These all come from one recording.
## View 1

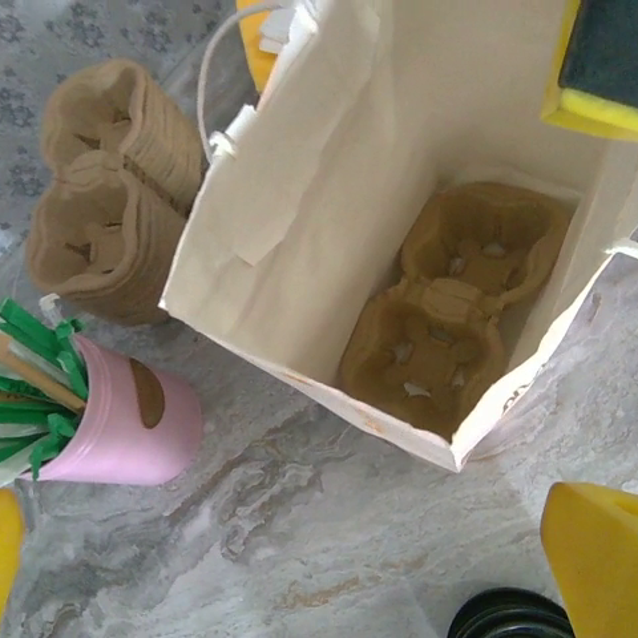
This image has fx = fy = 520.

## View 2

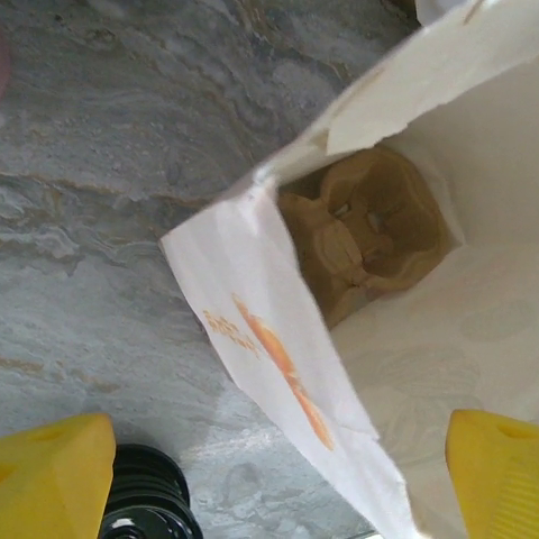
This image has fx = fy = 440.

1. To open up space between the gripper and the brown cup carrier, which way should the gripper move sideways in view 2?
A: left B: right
A: left
